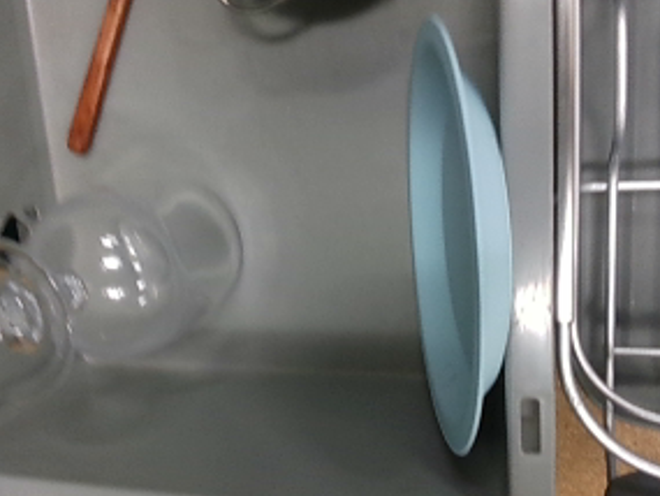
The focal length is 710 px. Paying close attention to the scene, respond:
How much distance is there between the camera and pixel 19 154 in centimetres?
39.1

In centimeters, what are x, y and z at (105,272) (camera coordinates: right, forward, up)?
(-10.1, 32.3, -1.1)

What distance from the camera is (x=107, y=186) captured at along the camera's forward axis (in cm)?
40.5

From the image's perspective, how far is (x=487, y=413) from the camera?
0.320 m

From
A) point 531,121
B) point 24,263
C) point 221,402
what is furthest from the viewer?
point 221,402

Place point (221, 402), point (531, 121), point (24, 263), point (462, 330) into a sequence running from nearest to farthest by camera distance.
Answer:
point (531, 121) < point (24, 263) < point (462, 330) < point (221, 402)

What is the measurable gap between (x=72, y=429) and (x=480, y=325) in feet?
0.784

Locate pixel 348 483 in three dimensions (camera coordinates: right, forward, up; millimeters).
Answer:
(8, 289, -96)

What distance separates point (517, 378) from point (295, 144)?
0.180 m

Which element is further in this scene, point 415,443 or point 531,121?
point 415,443

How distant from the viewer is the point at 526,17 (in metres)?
0.215

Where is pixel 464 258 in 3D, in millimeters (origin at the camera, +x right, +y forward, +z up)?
(60, 314, -5)

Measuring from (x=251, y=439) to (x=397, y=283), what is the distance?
4.20 inches

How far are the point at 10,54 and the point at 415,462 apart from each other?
29.6 cm

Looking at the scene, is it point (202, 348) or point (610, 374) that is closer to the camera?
point (610, 374)

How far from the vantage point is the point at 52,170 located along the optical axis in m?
0.412

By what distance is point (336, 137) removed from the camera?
0.359 m

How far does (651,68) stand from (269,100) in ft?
0.588

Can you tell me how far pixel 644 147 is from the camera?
0.982 feet

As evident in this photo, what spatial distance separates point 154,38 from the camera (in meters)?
0.377

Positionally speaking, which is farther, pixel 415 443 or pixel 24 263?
pixel 415 443

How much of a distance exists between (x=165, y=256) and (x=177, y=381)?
0.101 m

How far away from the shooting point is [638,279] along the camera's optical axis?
31.3 cm
